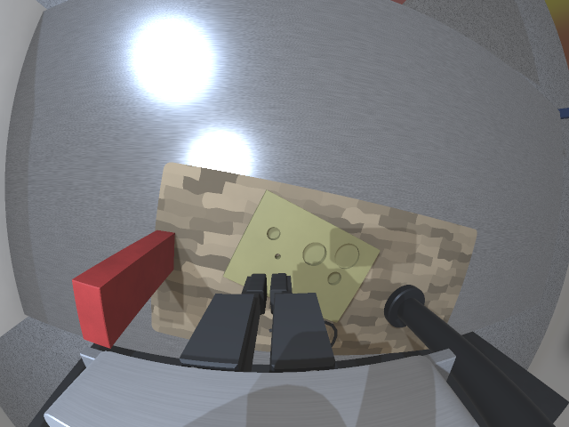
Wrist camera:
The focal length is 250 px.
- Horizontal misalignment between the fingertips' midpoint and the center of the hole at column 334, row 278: 15.1 cm
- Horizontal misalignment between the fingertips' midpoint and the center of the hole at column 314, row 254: 9.7 cm
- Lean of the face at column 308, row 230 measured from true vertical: 90°
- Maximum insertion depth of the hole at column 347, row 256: 0.5 cm
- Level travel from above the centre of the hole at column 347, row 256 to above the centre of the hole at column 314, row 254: 5.5 cm
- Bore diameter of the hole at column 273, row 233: 2.0 cm
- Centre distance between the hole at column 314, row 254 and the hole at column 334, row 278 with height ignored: 5.6 cm
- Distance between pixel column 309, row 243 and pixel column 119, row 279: 27.0 cm
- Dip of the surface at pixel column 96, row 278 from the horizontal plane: 90°
